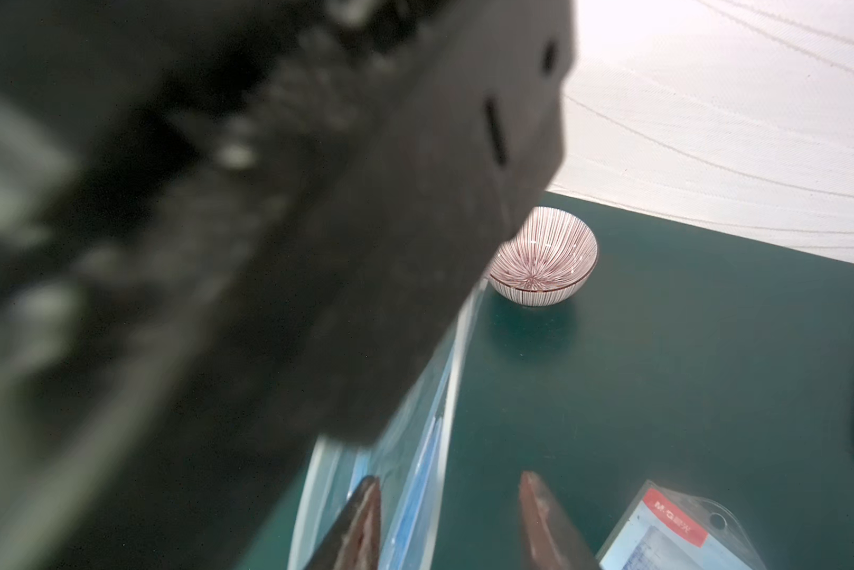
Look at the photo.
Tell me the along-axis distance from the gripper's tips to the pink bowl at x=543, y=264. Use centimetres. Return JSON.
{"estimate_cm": 30.0}

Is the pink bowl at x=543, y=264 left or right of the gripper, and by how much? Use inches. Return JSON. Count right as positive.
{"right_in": 4.1}

